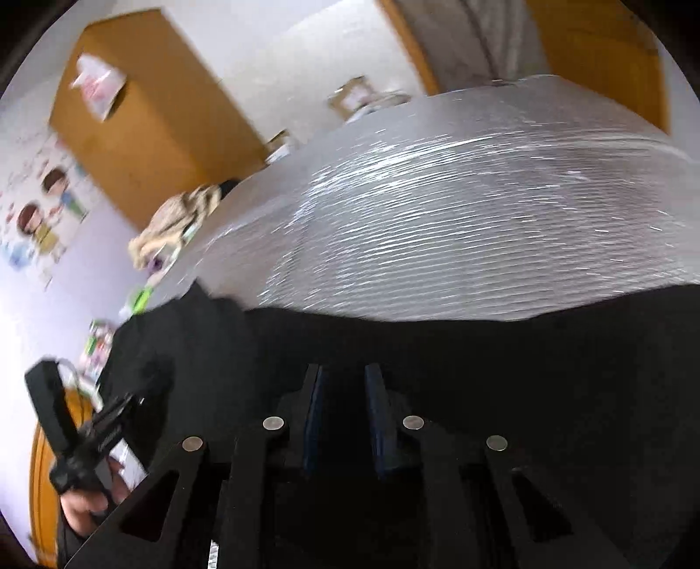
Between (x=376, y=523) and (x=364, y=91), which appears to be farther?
(x=364, y=91)

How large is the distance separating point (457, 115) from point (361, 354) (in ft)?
1.19

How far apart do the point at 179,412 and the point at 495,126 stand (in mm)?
436

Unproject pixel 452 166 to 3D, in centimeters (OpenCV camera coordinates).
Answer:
(9.8, -12.6, 21.8)

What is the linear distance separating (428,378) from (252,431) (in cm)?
8.0

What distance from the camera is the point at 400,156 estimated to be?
0.28 m

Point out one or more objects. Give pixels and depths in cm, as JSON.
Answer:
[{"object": "black garment", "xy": [503, 363], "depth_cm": 10.2}]

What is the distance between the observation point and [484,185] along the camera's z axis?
0.596 ft

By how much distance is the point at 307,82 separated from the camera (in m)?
1.04

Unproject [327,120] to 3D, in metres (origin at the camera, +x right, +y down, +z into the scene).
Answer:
(-0.107, -0.966, 1.213)

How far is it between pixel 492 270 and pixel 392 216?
0.10 metres

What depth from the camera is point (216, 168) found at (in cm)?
104.8

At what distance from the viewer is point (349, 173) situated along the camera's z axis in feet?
1.01

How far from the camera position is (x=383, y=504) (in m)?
0.09

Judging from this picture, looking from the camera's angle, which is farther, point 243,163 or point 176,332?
point 243,163

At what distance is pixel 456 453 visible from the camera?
0.06m

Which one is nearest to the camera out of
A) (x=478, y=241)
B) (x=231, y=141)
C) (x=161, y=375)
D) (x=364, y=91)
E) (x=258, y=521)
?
(x=258, y=521)

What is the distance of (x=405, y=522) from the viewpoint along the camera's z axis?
7.7cm
